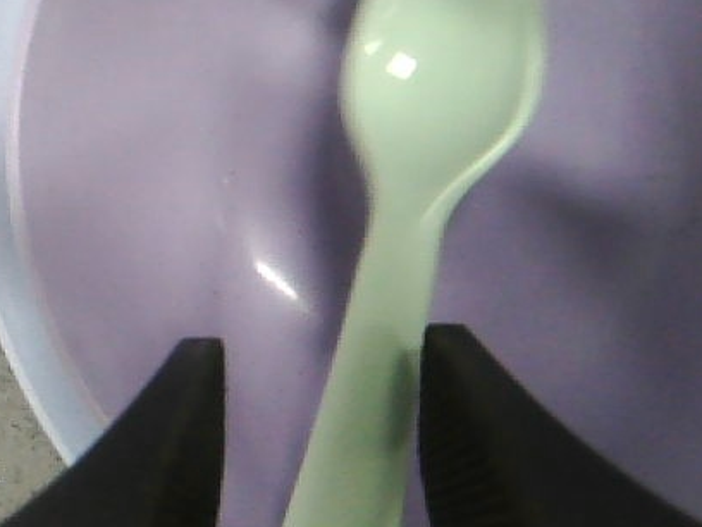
[request] What distance separates the bowl at (167, 142) from the camera (mm)?
[reply] 160mm
[request] How far from the camera would you say the spoon at (441, 74) is (mm)?
[reply] 148mm
[request] Of the point at (439, 365) and the point at (578, 309), which one is farther from the camera?
[reply] the point at (578, 309)
[request] Report the depth value at the point at (375, 508). (Unit: mm)
[reply] 120mm
[request] Find the depth of the point at (406, 519). (Unit: mm)
[reply] 135mm
[request] Compute the depth of the point at (284, 105) in camera coordinates. (Unit: mm)
[reply] 179mm
